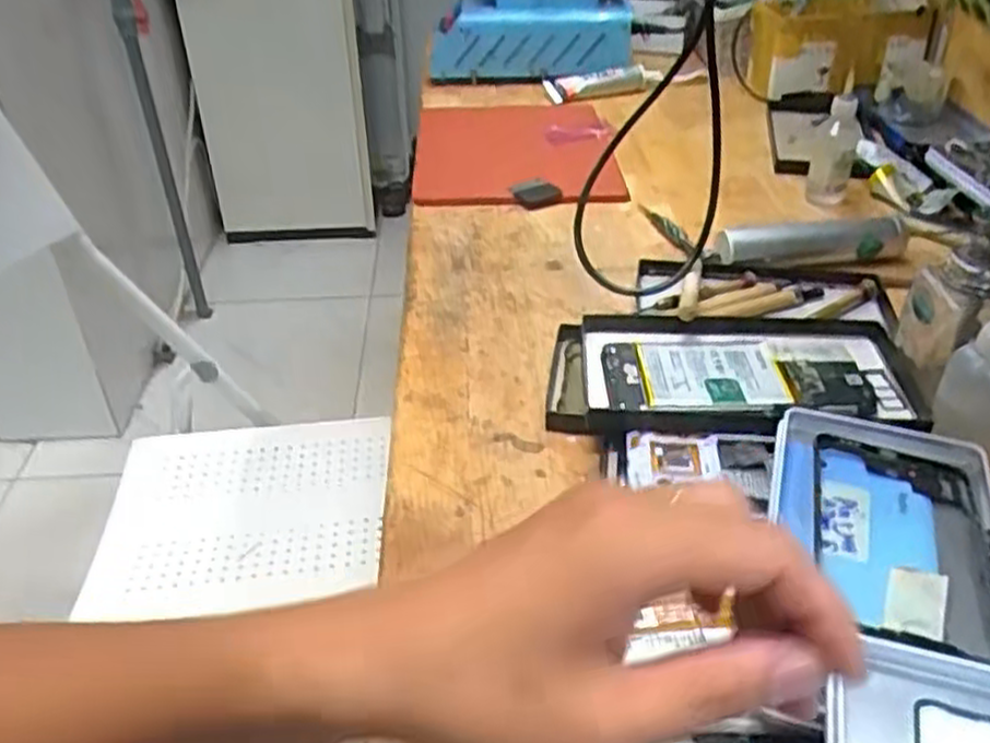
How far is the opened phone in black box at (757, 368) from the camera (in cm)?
51.3
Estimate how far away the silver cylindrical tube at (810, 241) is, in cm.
64.4
